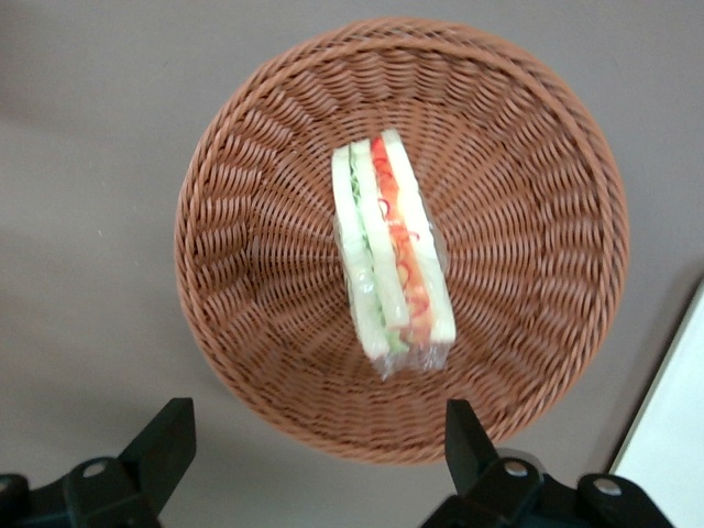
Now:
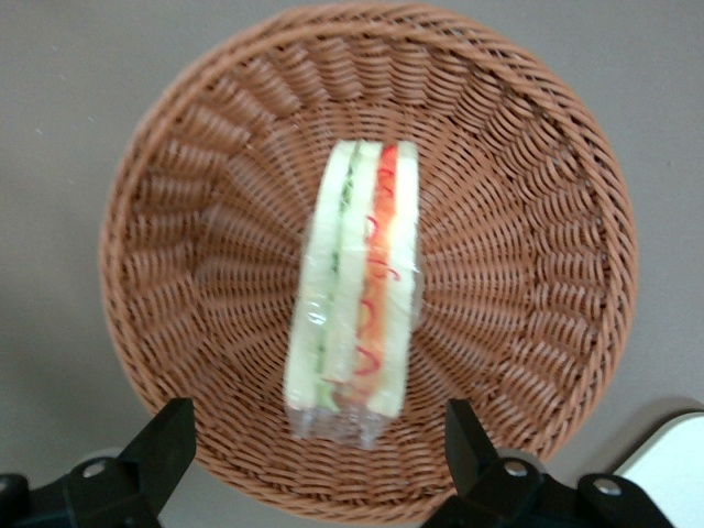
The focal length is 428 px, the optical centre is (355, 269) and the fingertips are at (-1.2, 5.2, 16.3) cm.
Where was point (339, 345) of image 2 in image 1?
[393, 300]
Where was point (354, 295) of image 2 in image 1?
[390, 260]
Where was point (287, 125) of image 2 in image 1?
[288, 154]
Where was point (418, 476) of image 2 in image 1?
[497, 401]
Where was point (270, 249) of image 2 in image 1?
[310, 257]
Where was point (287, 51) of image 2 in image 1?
[270, 96]
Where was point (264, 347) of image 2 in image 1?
[333, 339]
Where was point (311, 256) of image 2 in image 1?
[346, 245]
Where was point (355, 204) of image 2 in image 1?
[365, 193]
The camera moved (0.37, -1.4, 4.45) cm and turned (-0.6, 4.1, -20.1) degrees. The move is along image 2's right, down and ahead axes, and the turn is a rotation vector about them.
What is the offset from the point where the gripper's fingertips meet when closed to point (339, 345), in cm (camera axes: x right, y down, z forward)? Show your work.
In image 1: (393, 300)
Lens distortion: small
Corrected for the turn = (393, 300) rotated by (0.6, -4.1, 20.1) degrees = (351, 301)
Parallax in y = 301 - 345 = -44 px
Pixels from centre = 301 - 269 = 32 px
Depth = (focal length * move down - pixels from centre * move ahead) / parallax = (428 * (-1.4) - 32 * 4.45) / (-44) = (-599.2 - 142.4) / (-44) = -741.6 / (-44) = 16.9 cm
Right of the camera = (x - centre x) * depth / focal length = (339 - 355) * 16.9 / 428 = -0.6 cm
Down from the camera = (y - centre y) * depth / focal length = (345 - 269) * 16.9 / 428 = 3.0 cm
From the fingertips = (right, down, depth) - fingertips = (-0.6, 3.0, 16.9) - (-1.2, 5.2, 16.3) = (0.6, -2.2, 0.6) cm
If I closed now, would that point be between the fingertips? no
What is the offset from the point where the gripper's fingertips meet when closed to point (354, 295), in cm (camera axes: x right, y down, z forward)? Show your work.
In image 1: (390, 260)
Lens distortion: small
Corrected for the turn = (390, 260) rotated by (0.6, -4.1, 20.1) degrees = (362, 263)
Parallax in y = 263 - 295 = -32 px
Pixels from centre = 263 - 269 = -6 px
Depth = (focal length * move down - pixels from centre * move ahead) / parallax = (428 * (-1.4) - (-6) * 4.45) / (-32) = (-599.2 - (-26.7)) / (-32) = -572.5 / (-32) = 17.9 cm
Right of the camera = (x - centre x) * depth / focal length = (354 - 355) * 17.9 / 428 = 0.0 cm
Down from the camera = (y - centre y) * depth / focal length = (295 - 269) * 17.9 / 428 = 1.1 cm
From the fingertips = (right, down, depth) - fingertips = (0.0, 1.1, 17.9) - (-1.2, 5.2, 16.3) = (1.2, -4.1, 1.6) cm
If I closed now, would that point be between the fingertips? no
